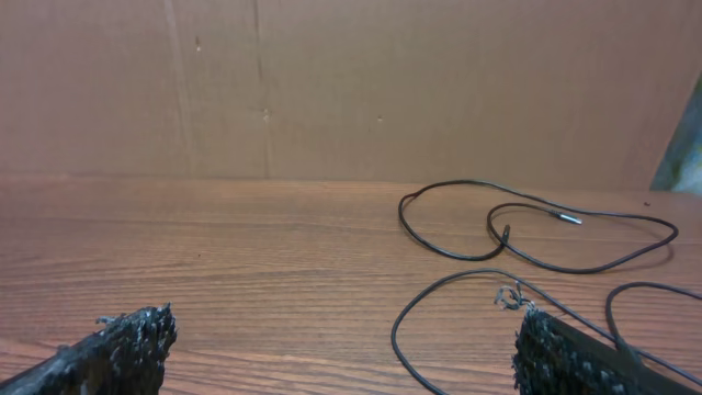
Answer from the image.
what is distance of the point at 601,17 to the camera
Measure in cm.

50.2

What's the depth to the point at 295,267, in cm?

41.4

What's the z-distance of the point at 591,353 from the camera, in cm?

7.0

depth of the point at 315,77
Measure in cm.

56.5

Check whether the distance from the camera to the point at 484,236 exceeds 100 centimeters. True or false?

False.

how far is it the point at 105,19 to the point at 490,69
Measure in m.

0.600

